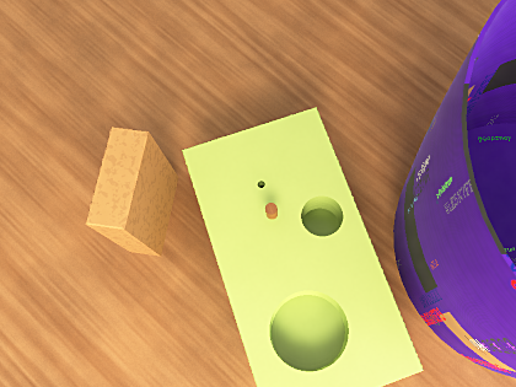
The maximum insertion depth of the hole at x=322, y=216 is 1.0 inches.
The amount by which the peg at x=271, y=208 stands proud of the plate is 0.4 inches.
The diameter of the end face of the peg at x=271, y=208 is 0.3 inches.
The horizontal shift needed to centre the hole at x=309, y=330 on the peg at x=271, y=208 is 2.8 inches.
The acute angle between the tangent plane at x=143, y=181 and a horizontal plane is 89 deg.
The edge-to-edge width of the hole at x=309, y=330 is 1.7 inches.
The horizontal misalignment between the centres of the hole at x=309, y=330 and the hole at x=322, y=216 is 2.6 inches.
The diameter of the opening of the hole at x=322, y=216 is 1.0 inches.
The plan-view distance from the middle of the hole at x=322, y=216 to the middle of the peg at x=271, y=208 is 1.2 inches.
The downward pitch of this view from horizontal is 70 deg.
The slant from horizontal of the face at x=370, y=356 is 0 deg.
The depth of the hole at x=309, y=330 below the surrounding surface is 0.8 inches.
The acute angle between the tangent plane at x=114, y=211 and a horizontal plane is 0 deg.
